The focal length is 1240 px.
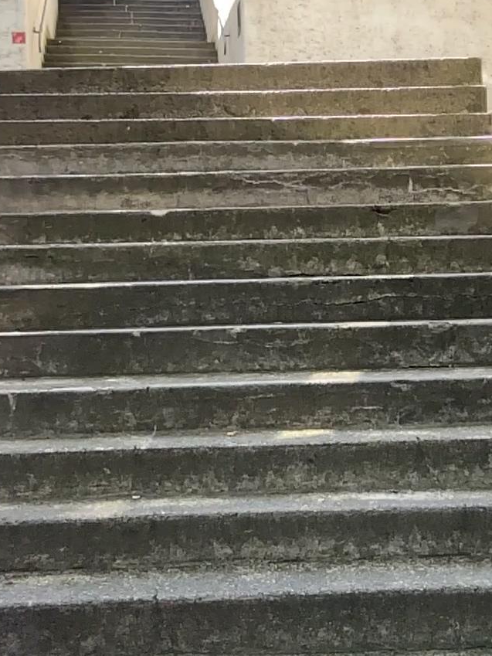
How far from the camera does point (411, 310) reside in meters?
4.50

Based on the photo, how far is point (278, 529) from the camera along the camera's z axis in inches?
139

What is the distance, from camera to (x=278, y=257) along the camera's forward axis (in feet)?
16.2

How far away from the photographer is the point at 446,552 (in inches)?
133

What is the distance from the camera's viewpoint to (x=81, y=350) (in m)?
4.41

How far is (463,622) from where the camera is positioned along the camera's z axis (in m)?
3.14

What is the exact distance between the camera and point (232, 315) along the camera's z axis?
4537mm

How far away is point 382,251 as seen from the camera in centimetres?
493

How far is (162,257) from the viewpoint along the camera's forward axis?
16.4ft
